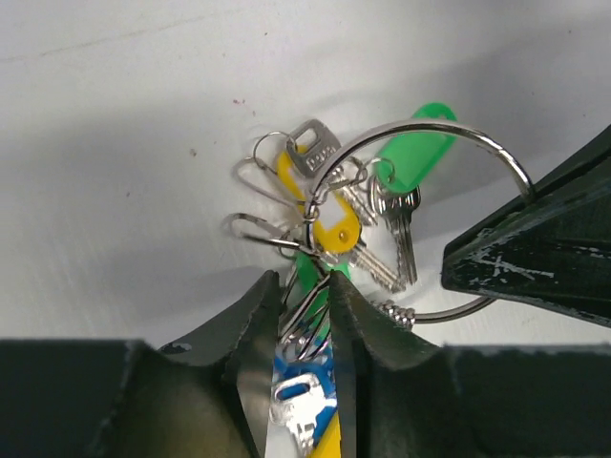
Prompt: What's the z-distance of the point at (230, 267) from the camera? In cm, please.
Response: about 15.3cm

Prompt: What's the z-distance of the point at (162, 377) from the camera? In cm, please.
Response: about 4.1cm

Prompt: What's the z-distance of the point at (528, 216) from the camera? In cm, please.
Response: about 11.9cm

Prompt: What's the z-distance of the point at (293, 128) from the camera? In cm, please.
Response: about 15.6cm

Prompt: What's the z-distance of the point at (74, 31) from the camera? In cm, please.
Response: about 13.6cm

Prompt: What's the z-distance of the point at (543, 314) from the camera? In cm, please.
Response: about 19.1cm

